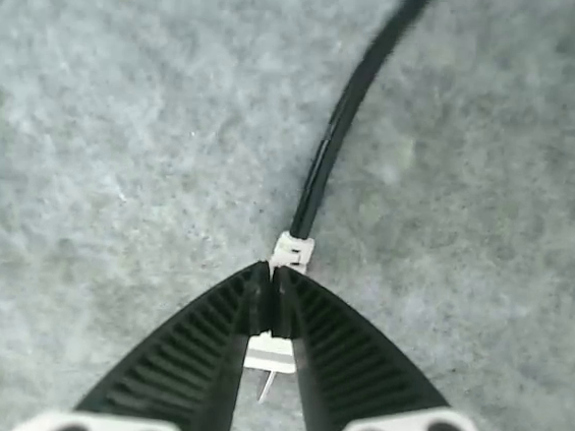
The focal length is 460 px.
camera to the small white two-prong plug at <290, 251> distance pls
[m] 0.123 m
camera to the point at <273, 428> distance pls
[m] 0.156 m
camera to the point at <540, 107> distance pls
[m] 0.106 m
camera to the point at <409, 93> distance pls
[m] 0.105 m
camera to the point at <160, 219> distance pls
[m] 0.123 m
camera to the point at <165, 43> distance pls
[m] 0.103 m
